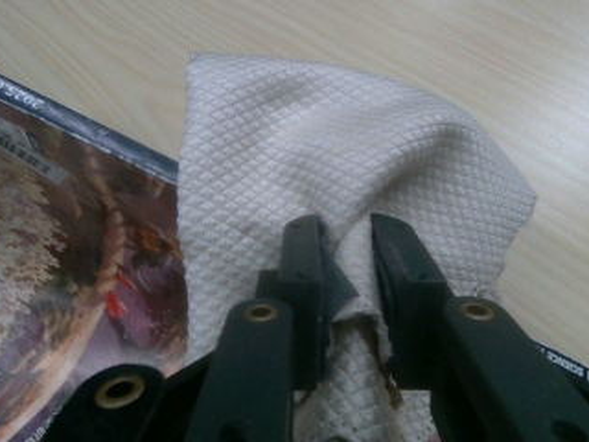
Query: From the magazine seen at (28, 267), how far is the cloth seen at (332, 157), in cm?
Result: 16.8 cm
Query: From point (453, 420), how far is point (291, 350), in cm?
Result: 3.1 cm
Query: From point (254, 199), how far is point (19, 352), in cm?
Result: 13.8 cm
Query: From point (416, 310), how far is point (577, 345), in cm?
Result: 13.4 cm
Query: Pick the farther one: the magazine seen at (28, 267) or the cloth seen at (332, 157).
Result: the magazine
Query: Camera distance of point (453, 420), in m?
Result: 0.066 m
